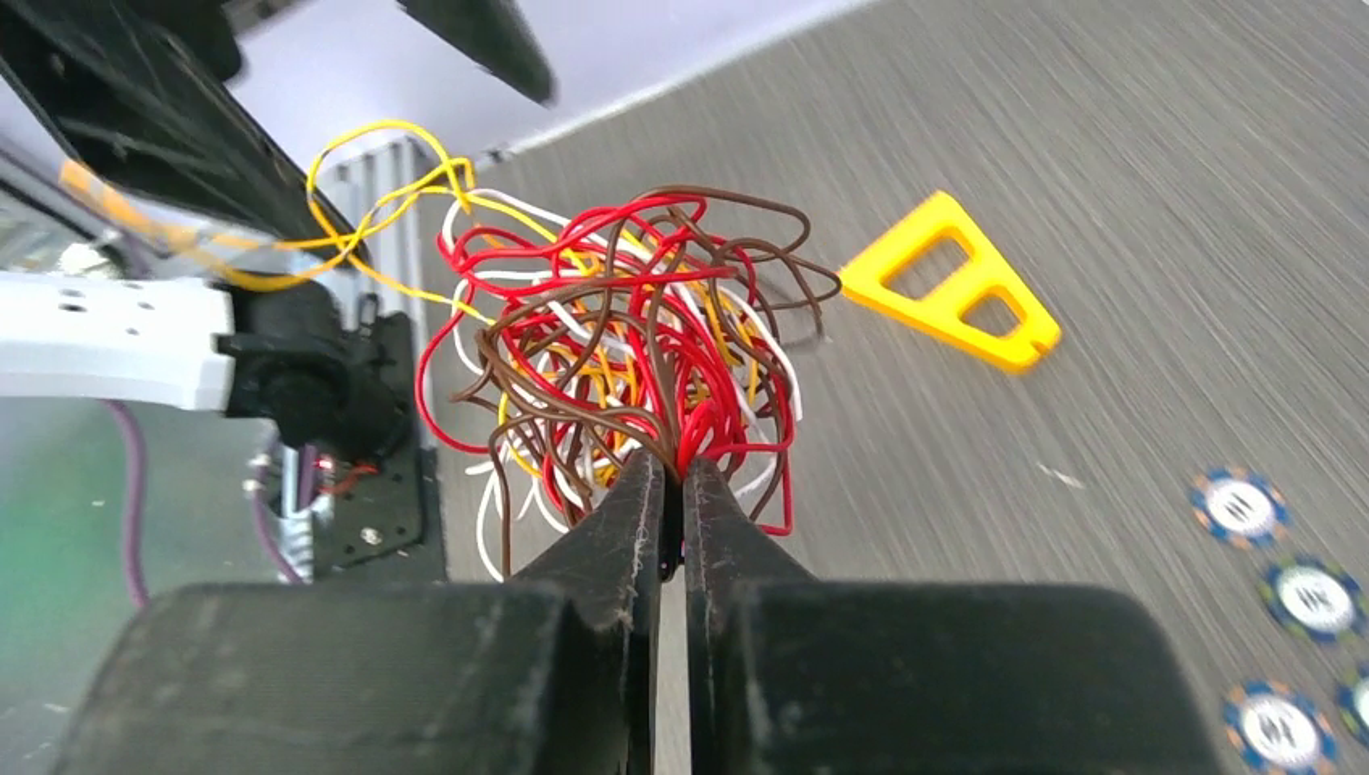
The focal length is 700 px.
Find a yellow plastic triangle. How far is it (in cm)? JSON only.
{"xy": [938, 222], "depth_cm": 45.8}
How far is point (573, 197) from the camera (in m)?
0.581
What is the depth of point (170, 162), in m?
0.197
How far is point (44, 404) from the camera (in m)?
0.648
